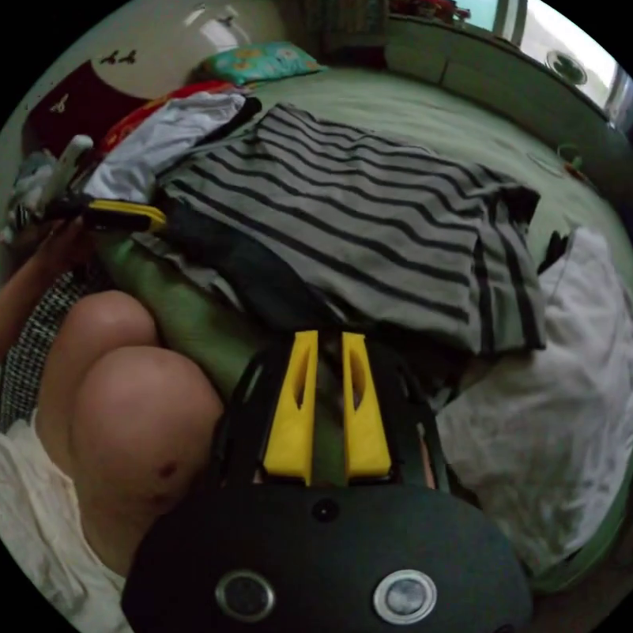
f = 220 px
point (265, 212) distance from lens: 27.4 centimeters.
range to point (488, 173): 24.0 centimeters.
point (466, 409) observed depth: 15.4 centimeters.
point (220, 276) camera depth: 24.4 centimeters.
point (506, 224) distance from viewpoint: 22.1 centimeters.
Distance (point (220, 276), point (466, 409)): 28.9 centimeters.
